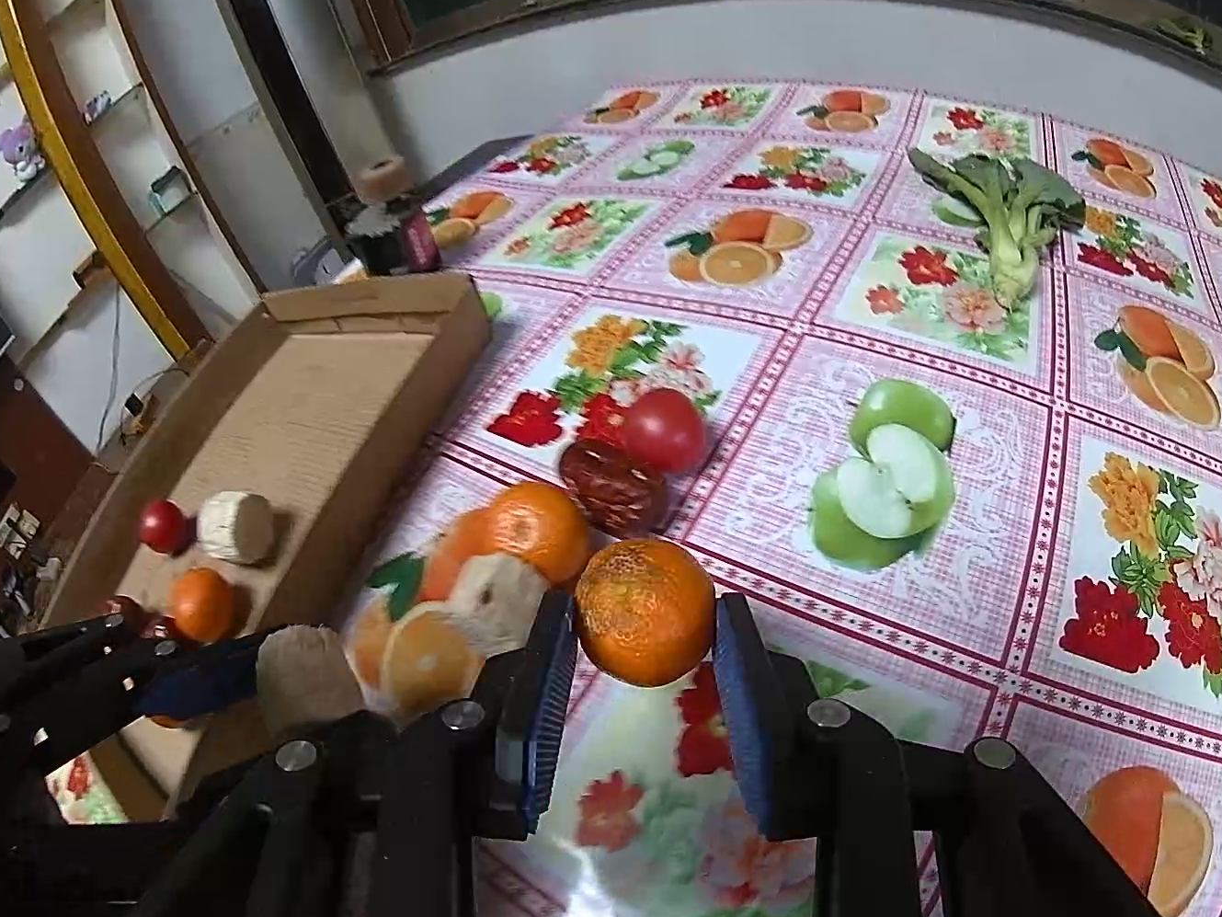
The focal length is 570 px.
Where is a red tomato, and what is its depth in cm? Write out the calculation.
Location: (663, 429)
Edge pixels: (658, 389), (668, 472)
Size in the image = sqrt((668 - 658)**2 + (472 - 389)**2) = 84 px
True size ~ 3.1 cm
Distance from the camera = focal length * true size / size in the image = 570 * 3.1 / 84 = 21.0 cm
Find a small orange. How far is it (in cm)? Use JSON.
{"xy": [459, 536], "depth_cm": 21.8}
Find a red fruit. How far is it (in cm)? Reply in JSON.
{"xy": [163, 524], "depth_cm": 22.6}
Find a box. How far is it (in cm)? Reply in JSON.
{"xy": [321, 395], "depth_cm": 29.8}
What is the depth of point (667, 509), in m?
0.19
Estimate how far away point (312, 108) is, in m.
1.31
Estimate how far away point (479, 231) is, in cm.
40.7
